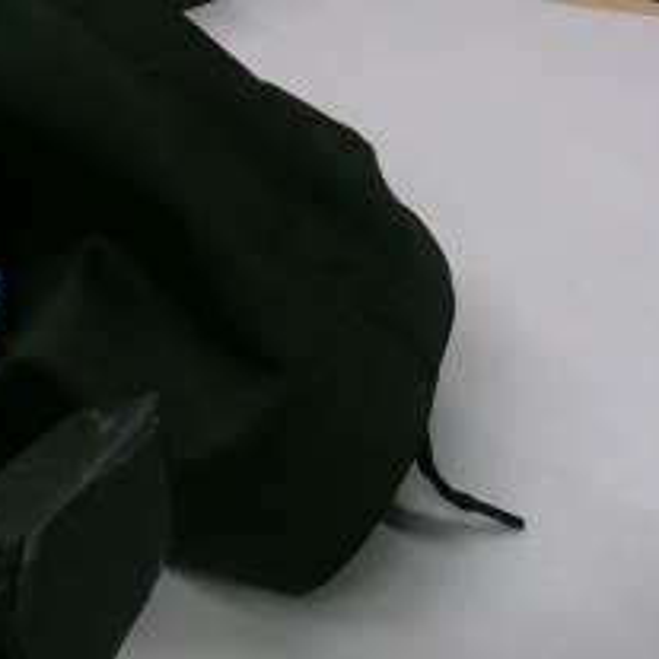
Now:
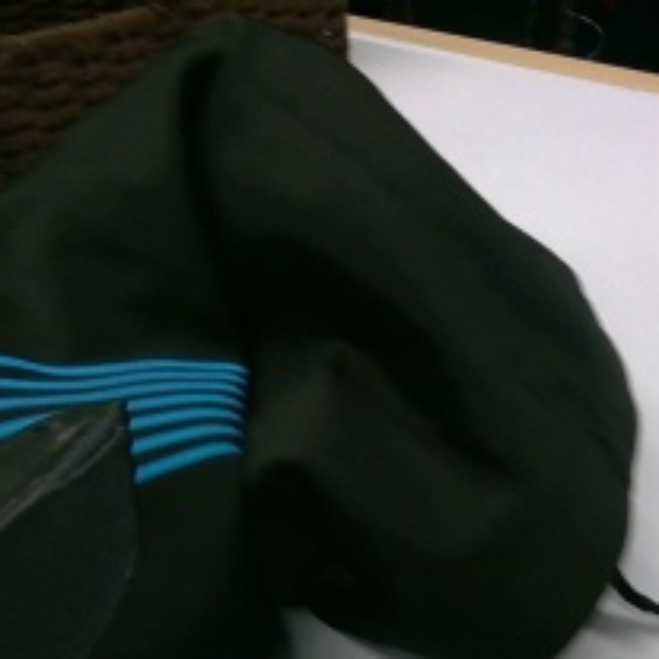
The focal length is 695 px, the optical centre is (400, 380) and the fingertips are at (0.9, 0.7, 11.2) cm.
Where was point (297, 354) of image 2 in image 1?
[55, 254]
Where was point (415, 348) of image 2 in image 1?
[165, 232]
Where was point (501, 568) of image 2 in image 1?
[267, 467]
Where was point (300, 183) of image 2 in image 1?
[24, 50]
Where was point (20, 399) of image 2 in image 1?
out of view
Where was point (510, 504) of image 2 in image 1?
[273, 400]
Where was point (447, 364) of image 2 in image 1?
[198, 247]
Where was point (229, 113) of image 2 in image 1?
out of view
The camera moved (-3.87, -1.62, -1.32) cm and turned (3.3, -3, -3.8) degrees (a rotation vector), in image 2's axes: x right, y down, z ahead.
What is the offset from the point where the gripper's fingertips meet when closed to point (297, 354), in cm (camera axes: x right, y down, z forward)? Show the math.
In image 1: (55, 254)
Lens distortion: small
Corrected for the turn = (55, 254) rotated by (-3.3, 3, 3.8) degrees = (110, 277)
Shift in x = 110 - 297 = -187 px
Pixels from centre = 110 - 400 = -290 px
Depth = (focal length * move right - pixels from centre * move ahead) / shift = (695 * (-3.87) - (-290) * (-1.32)) / (-187) = (-2689.65 - 382.8) / (-187) = -3072.45 / (-187) = 16.4 cm
Right of the camera = (x - centre x) * depth / focal length = (297 - 400) * 16.4 / 695 = -2.4 cm
Down from the camera = (y - centre y) * depth / focal length = (354 - 380) * 16.4 / 695 = -0.6 cm
From the fingertips = (right, down, depth) - fingertips = (-2.4, -0.6, 16.4) - (0.9, 0.7, 11.2) = (-3.3, -1.3, 5.2) cm
Between the fingers? no
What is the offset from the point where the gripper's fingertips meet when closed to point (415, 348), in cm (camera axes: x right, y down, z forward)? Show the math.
In image 1: (165, 232)
Lens distortion: small
Corrected for the turn = (165, 232) rotated by (-3.3, 3, 3.8) degrees = (216, 262)
Shift in x = 216 - 415 = -199 px
Pixels from centre = 216 - 400 = -184 px
Depth = (focal length * move right - pixels from centre * move ahead) / shift = (695 * (-3.87) - (-184) * (-1.32)) / (-199) = (-2689.65 - 242.88) / (-199) = -2932.53 / (-199) = 14.7 cm
Right of the camera = (x - centre x) * depth / focal length = (415 - 400) * 14.7 / 695 = 0.3 cm
Down from the camera = (y - centre y) * depth / focal length = (348 - 380) * 14.7 / 695 = -0.7 cm
From the fingertips = (right, down, depth) - fingertips = (0.3, -0.7, 14.7) - (0.9, 0.7, 11.2) = (-0.6, -1.4, 3.5) cm
Between the fingers? no
